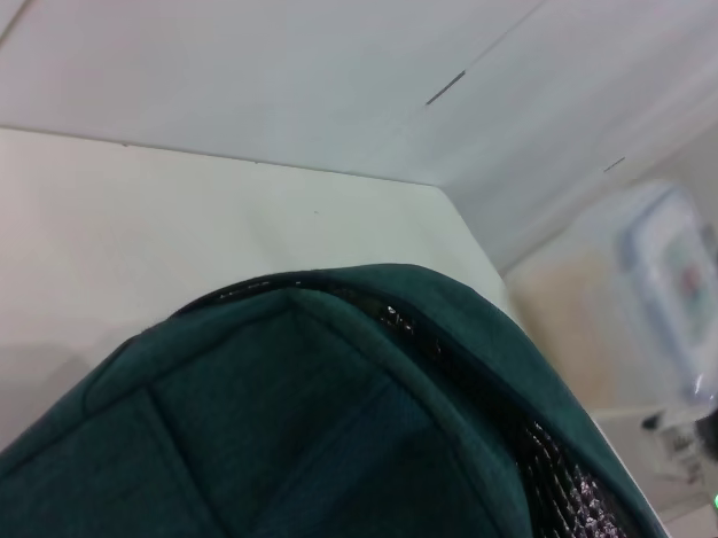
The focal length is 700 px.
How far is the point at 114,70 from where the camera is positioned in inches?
14.82

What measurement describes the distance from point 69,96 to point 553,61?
1.489 ft

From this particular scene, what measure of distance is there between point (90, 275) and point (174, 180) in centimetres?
11.6

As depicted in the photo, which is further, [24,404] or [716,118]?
[716,118]

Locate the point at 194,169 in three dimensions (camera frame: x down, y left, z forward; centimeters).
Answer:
(-7.0, 11.4, 48.7)

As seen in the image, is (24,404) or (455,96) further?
(455,96)

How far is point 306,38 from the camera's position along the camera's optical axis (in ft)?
1.426

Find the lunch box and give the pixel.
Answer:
(669, 304)

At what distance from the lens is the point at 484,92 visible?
647 mm

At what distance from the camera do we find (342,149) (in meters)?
0.608

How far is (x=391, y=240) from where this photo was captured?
2.183ft

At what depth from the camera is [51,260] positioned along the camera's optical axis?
353 millimetres

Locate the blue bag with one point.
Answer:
(314, 431)

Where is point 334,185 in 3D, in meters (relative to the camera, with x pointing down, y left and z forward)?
(-0.076, 0.022, 0.633)

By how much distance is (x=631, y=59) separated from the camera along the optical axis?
2.509ft

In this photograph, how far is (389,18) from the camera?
0.459m

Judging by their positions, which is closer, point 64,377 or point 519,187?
point 64,377

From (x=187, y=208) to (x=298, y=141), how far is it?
131 millimetres

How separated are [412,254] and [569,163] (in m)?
0.470
